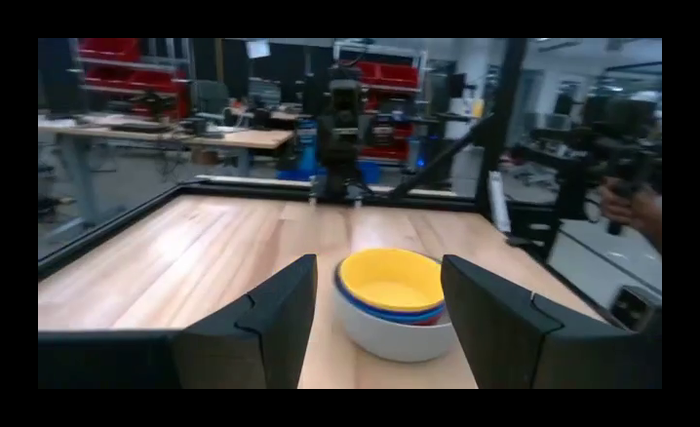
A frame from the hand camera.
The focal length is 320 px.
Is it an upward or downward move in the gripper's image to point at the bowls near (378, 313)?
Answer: Down.
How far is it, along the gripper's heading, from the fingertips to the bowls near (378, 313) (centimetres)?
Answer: 15.1 cm.
